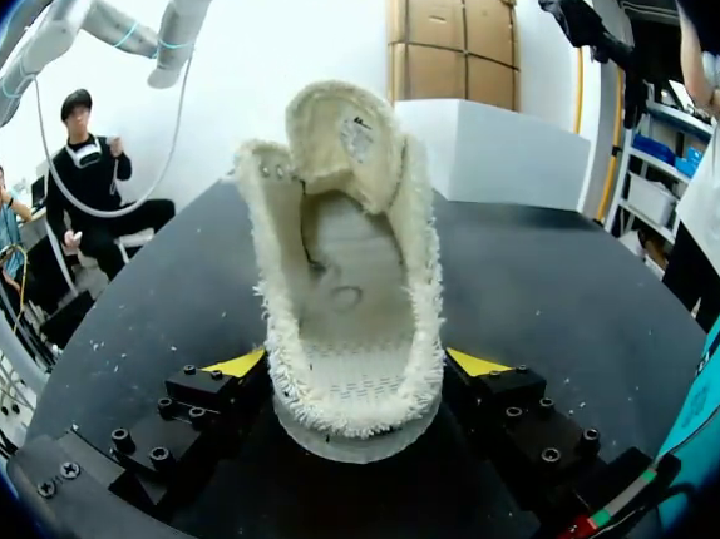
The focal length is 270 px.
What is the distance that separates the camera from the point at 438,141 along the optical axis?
0.35 m

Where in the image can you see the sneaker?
(339, 266)

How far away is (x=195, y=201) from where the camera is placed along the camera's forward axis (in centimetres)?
35.1

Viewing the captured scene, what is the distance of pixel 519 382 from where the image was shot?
0.218 feet

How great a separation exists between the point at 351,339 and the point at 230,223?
0.22 m

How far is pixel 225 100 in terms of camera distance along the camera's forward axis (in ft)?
3.75

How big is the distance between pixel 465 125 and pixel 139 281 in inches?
15.90

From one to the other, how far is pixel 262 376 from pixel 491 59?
173.1cm

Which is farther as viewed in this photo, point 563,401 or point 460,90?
point 460,90

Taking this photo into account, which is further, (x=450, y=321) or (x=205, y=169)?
(x=205, y=169)

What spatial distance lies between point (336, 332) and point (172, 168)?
1.80 meters

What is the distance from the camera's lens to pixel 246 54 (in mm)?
1006

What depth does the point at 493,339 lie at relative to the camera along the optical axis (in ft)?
0.47

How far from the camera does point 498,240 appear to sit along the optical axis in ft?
0.83

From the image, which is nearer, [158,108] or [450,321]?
[450,321]

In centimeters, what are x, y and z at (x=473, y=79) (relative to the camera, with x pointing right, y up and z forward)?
(63.2, 103.7, 108.4)

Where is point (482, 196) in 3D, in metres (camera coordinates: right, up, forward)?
(0.177, 0.105, 0.344)

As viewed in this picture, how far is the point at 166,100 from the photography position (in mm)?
1047
